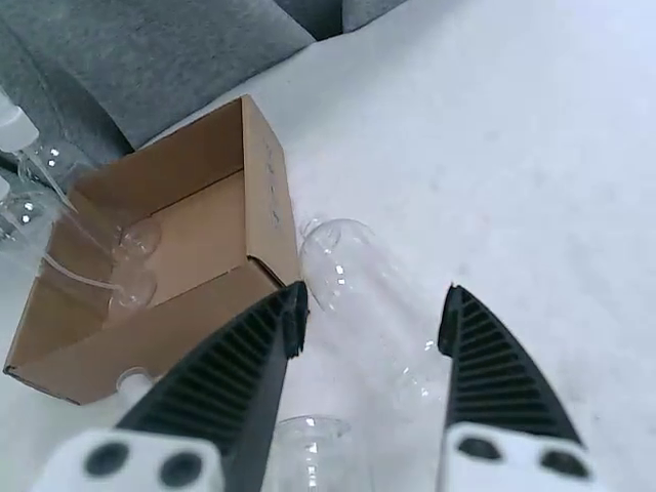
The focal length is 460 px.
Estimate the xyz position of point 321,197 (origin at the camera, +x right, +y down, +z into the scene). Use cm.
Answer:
(-1.1, -3.4, 31.5)

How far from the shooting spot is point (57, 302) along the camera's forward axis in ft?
0.937

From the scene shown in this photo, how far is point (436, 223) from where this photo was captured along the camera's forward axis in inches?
10.20

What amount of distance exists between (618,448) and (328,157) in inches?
9.84

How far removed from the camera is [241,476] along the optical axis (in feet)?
0.278

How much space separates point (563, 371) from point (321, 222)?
164mm

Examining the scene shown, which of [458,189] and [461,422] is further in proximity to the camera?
[458,189]

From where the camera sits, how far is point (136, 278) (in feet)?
1.087

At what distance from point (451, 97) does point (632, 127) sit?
12.0 centimetres

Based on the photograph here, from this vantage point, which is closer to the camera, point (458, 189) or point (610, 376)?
point (610, 376)

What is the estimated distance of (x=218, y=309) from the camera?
232 mm

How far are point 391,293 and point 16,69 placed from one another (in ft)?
1.091

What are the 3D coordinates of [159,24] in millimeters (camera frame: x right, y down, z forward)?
(-139, -174, 363)

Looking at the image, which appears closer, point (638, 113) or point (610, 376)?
point (610, 376)

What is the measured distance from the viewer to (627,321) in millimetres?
188

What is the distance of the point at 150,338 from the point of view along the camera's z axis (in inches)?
9.50

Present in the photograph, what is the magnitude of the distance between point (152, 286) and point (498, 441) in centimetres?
29.1

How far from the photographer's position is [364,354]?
0.224 m

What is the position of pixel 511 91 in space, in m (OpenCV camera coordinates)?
(0.115, -0.102, 0.306)

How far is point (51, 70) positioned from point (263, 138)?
0.604 ft

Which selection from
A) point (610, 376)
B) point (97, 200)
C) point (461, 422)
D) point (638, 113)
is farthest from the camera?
point (97, 200)

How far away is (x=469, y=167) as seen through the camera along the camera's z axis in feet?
0.910

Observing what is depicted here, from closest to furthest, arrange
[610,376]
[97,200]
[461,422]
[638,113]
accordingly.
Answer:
[461,422] → [610,376] → [638,113] → [97,200]
